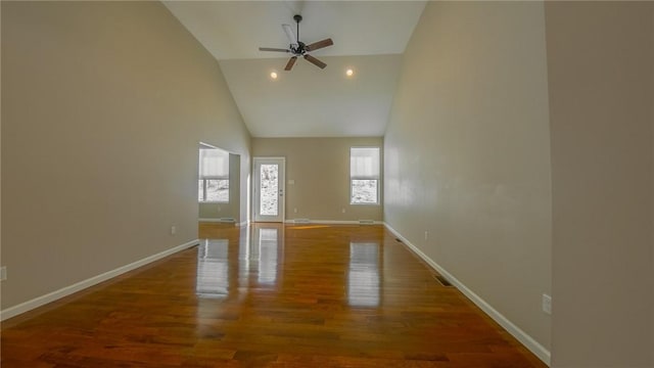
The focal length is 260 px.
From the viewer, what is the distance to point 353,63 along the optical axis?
5355 millimetres

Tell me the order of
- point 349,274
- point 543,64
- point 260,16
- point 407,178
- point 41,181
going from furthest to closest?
point 407,178 > point 260,16 > point 349,274 > point 41,181 > point 543,64

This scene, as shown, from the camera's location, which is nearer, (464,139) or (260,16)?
(464,139)

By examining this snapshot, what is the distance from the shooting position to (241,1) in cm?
362

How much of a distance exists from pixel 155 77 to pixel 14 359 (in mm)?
3272

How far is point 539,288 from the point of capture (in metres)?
1.57

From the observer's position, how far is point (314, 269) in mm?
3254

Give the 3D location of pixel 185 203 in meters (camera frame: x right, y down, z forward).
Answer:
(-2.34, 0.33, 4.32)

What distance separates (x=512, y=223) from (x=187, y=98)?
15.5 ft

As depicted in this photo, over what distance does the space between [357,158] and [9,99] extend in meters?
6.63

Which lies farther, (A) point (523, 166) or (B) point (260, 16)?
(B) point (260, 16)

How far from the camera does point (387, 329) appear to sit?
1904mm

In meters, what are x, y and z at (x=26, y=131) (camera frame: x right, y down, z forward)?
(-2.39, -0.42, 2.08)

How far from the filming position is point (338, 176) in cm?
770

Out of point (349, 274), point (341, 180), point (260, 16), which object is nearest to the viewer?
point (349, 274)

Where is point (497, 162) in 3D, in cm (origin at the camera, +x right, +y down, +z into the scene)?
(128, -17, 196)

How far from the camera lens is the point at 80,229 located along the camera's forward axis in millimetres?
2543

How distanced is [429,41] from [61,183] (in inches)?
172

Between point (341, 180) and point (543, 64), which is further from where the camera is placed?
point (341, 180)

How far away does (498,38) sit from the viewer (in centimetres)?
194

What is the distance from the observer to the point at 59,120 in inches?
91.8

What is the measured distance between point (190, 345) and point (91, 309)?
118cm

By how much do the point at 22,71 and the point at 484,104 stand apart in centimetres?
369
